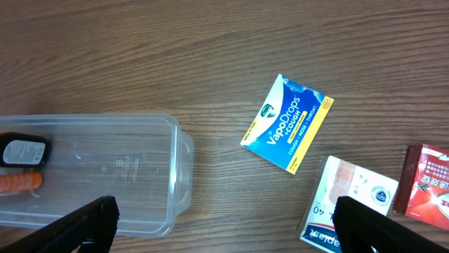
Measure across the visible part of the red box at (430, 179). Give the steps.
Actual size ≈ 8.7 cm
Opposite edges: (420, 220), (438, 148)
Size in the image = √((438 − 420)² + (220 − 148)²) = 74 px
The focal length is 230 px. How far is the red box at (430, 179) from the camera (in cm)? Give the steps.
Distance = focal length × actual size ÷ size in the image = 230 × 8.7 ÷ 74 = 27.0 cm
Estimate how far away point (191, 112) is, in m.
0.36
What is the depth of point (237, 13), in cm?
37.9
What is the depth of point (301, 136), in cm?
29.5
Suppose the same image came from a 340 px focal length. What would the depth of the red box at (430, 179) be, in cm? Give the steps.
Distance = focal length × actual size ÷ size in the image = 340 × 8.7 ÷ 74 = 40.0 cm
